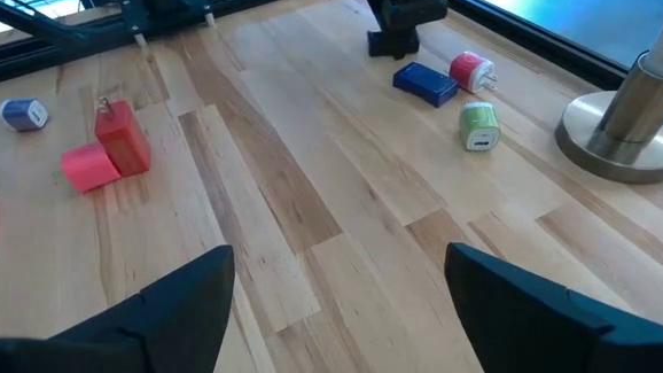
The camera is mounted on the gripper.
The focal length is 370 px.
Suppose a light puff of air blows the red block at (119, 134) slightly toward the camera's right. Do the red block at (119, 134) and the blue block at (415, 79) end up further apart or closer together? Closer together.
In the camera's view, which way would the red block at (119, 134) need to slide to line up with the blue block at (415, 79): left or right? Right.
